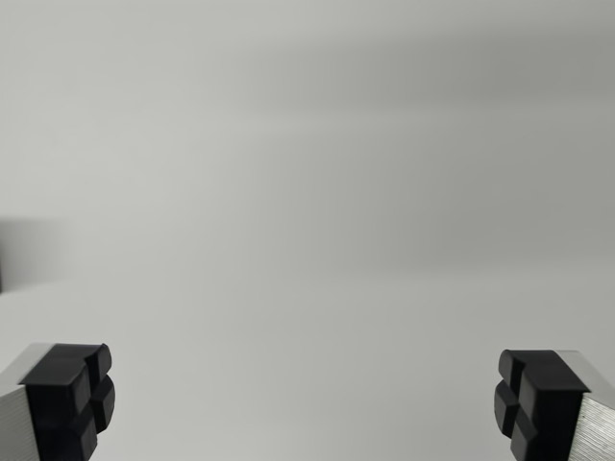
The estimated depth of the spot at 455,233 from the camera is 0.444 meters.
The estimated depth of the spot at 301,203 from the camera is 0.431 meters.
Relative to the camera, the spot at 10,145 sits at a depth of 0.408 meters.
